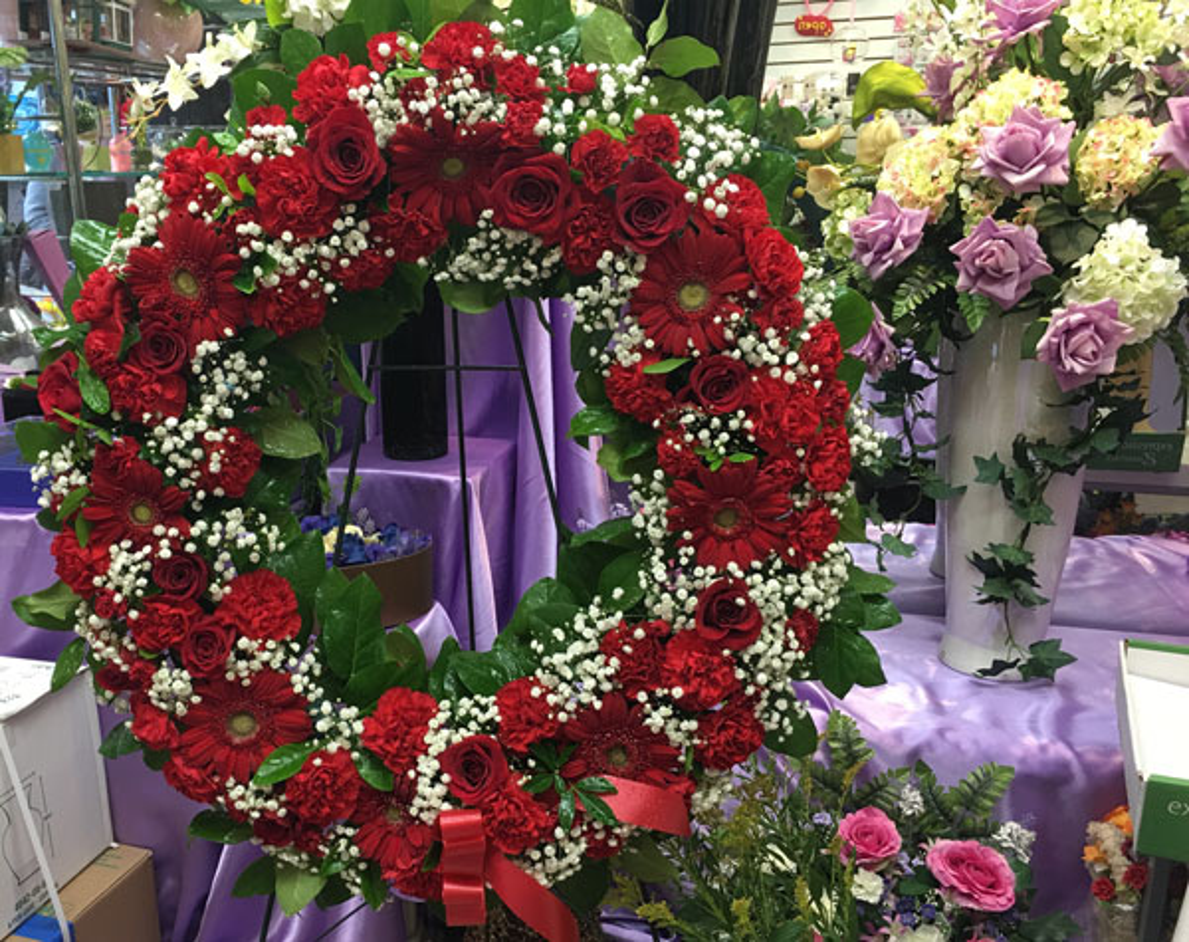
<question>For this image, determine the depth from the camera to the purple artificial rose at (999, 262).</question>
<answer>The purple artificial rose at (999, 262) sits about 136.2 centimetres away.</answer>
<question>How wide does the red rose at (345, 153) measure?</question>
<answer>About 6.6 centimetres across.</answer>
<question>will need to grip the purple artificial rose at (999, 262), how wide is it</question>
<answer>8.4 centimetres wide.</answer>
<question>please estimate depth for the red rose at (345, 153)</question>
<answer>Looks like 119.2 centimetres.</answer>
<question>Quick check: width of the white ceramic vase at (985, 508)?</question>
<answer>Around 11.4 centimetres across.</answer>
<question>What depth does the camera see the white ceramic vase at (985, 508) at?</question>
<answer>150.3 centimetres.</answer>
